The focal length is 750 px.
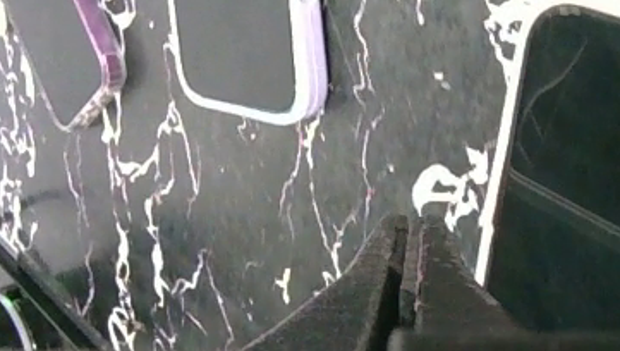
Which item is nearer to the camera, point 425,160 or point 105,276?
point 425,160

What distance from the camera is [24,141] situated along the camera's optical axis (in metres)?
0.48

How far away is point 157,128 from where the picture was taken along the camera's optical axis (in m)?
0.35

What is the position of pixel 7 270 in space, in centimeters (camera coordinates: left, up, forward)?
(20.2, -6.4, 55.6)

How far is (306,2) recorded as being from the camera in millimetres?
239

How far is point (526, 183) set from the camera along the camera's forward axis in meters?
0.19

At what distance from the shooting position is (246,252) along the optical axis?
12.72 inches

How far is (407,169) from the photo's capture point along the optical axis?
23.7cm

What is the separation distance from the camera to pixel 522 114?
18.3 centimetres

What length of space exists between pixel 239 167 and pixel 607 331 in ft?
0.55

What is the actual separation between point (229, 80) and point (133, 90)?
9.8cm

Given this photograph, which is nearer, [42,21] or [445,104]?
[445,104]

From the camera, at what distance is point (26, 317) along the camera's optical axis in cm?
52.7

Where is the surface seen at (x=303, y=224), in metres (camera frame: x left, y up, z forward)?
(0.002, -0.018, 0.287)

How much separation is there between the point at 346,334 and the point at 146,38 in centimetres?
27.4

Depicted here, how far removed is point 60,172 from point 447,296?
0.38 m

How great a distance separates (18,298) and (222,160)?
0.28 meters

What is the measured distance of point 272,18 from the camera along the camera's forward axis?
248 mm

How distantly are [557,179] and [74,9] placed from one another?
253mm

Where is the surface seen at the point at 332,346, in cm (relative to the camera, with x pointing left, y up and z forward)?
(-0.3, -1.8, 8.3)

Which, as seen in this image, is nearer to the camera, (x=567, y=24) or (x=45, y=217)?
(x=567, y=24)

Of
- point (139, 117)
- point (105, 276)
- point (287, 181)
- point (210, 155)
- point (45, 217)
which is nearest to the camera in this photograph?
point (287, 181)

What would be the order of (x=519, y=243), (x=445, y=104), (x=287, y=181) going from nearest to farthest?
(x=519, y=243), (x=445, y=104), (x=287, y=181)
